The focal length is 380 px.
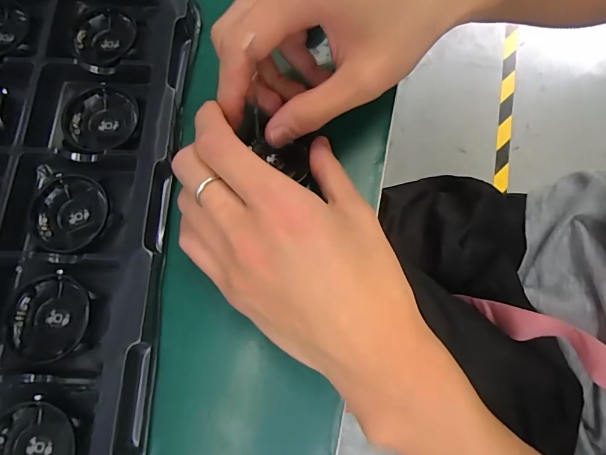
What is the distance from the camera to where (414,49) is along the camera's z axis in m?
0.199

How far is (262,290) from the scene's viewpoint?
16.7 centimetres

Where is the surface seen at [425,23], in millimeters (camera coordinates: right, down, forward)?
(63, -106, 195)

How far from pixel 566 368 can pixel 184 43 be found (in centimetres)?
40.0

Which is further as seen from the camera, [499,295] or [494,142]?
[494,142]

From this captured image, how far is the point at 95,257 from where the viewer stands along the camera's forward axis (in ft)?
0.685

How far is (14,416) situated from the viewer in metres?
0.184

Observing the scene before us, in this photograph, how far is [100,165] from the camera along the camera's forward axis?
0.221 meters

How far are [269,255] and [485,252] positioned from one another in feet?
0.967

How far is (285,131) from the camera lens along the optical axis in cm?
20.5

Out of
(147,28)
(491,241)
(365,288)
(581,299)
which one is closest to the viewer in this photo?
(365,288)

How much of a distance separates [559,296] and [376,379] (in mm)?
269

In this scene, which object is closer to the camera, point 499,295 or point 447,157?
point 499,295

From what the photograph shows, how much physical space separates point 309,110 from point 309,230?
0.076 metres

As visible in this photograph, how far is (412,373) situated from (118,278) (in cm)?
16.3

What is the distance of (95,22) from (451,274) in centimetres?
36.1

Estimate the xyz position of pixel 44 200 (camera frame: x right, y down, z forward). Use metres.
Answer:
(-0.148, -0.016, 0.216)

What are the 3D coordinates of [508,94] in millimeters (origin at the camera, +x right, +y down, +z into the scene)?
(634, -409, 1162)

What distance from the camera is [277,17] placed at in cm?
17.1

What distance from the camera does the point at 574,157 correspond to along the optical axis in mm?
1121

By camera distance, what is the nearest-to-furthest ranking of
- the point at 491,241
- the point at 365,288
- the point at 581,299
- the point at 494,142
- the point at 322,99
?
1. the point at 365,288
2. the point at 322,99
3. the point at 581,299
4. the point at 491,241
5. the point at 494,142

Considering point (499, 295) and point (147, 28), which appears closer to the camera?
point (147, 28)

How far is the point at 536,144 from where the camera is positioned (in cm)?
114.8
